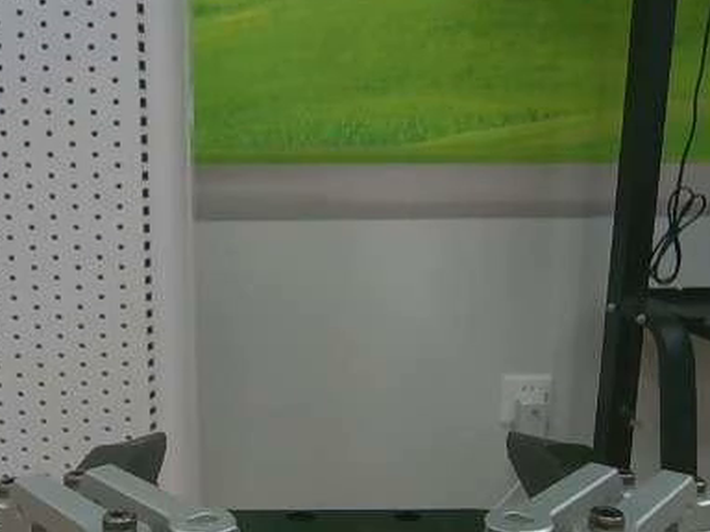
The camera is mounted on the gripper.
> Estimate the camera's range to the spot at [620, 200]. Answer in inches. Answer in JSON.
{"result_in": 41.6}
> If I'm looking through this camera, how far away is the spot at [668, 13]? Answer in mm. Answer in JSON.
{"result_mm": 991}
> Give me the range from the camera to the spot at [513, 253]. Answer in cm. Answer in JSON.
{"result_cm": 116.9}
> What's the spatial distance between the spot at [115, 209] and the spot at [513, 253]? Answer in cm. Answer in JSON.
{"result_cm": 75.3}
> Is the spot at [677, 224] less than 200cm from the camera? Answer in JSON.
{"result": true}
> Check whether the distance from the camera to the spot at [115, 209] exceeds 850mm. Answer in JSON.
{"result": false}
